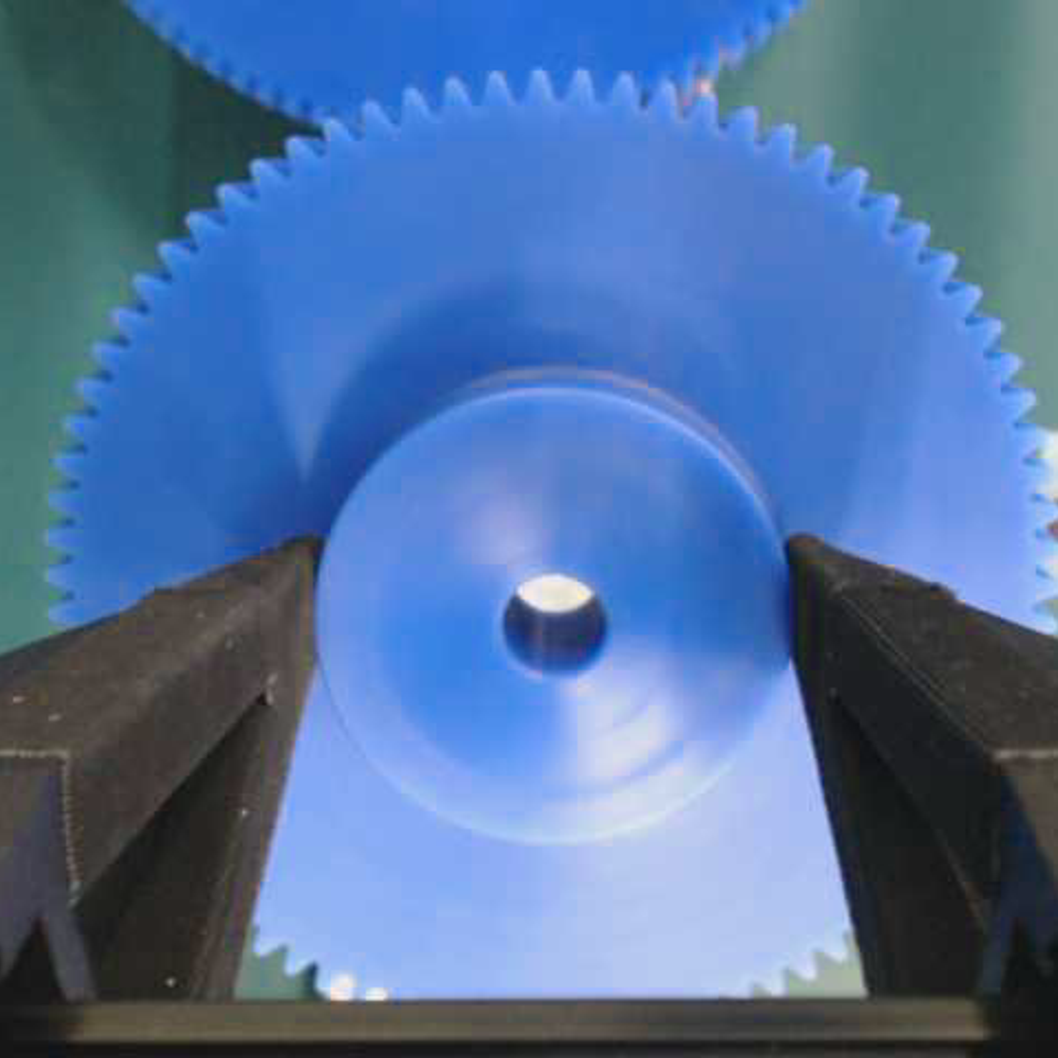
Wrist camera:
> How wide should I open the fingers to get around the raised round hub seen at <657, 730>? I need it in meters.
0.053 m
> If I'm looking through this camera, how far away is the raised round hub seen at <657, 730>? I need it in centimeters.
16.4 cm
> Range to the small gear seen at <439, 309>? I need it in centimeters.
16.7 cm
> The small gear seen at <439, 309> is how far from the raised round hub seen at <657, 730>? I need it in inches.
2.2 in
